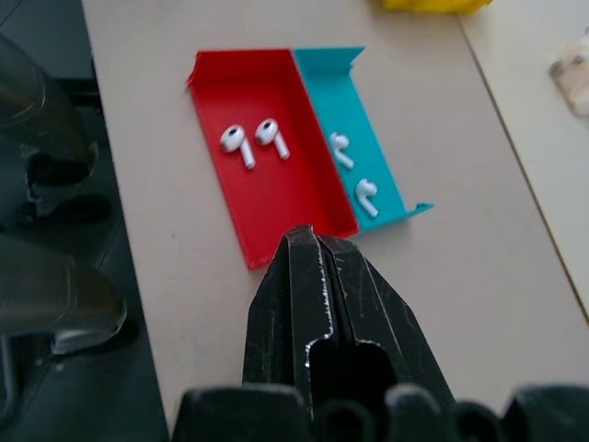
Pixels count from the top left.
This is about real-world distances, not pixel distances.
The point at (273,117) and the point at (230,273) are 125 millimetres apart.
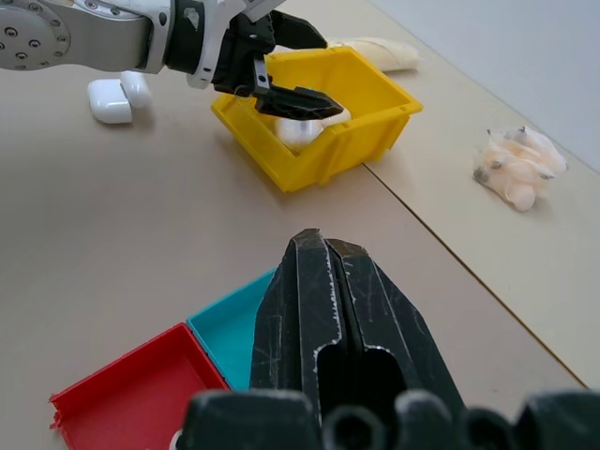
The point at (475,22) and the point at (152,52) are 576 millimetres apart.
